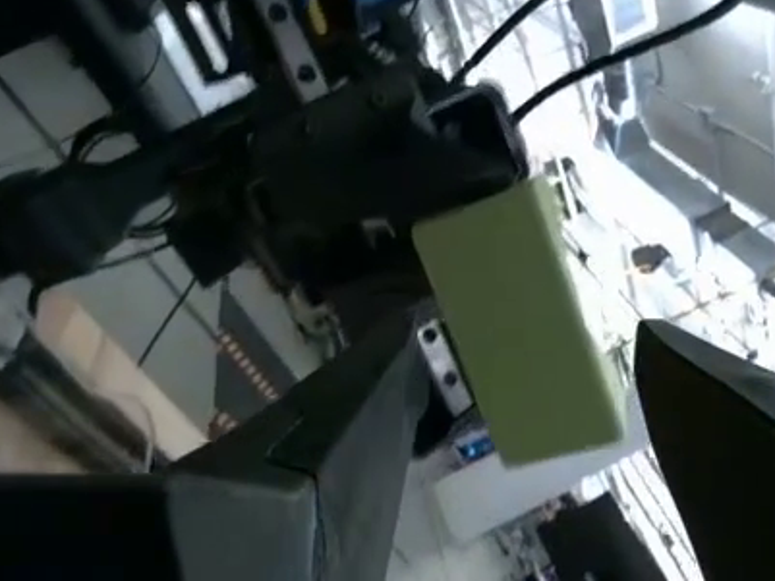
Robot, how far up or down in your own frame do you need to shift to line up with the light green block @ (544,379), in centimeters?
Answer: down by 2.3 cm
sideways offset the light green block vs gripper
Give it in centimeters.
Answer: right by 0.5 cm
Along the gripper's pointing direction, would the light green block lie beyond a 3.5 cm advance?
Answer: no
